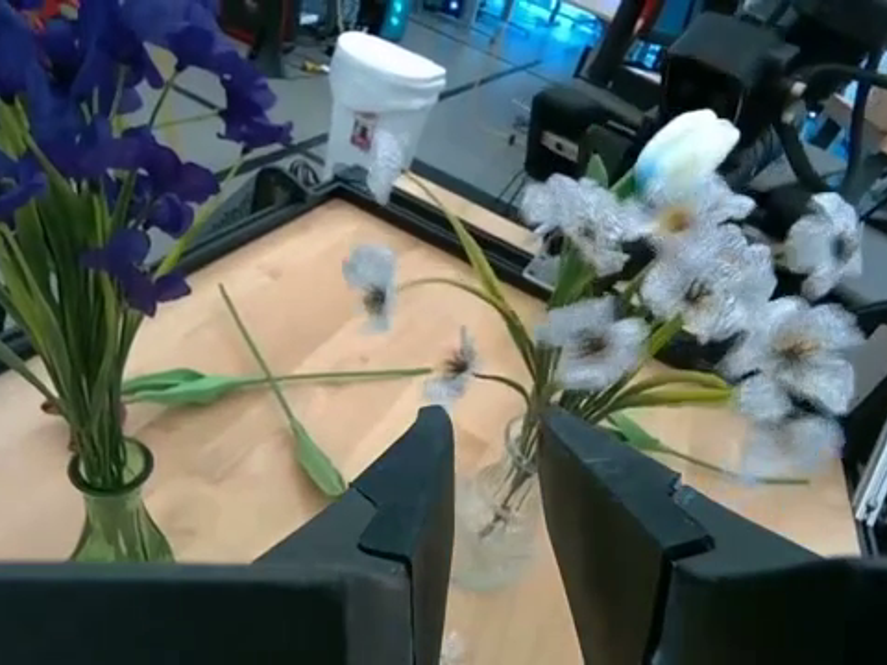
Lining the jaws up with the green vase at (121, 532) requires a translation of 174 mm to the left and 145 mm down.
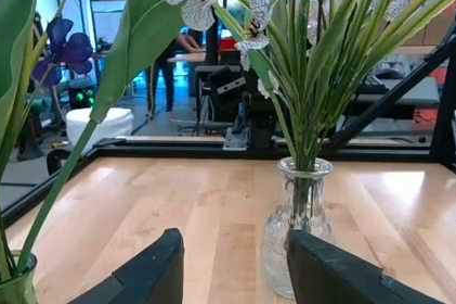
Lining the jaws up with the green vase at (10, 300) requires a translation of 130 mm to the left and 79 mm down.
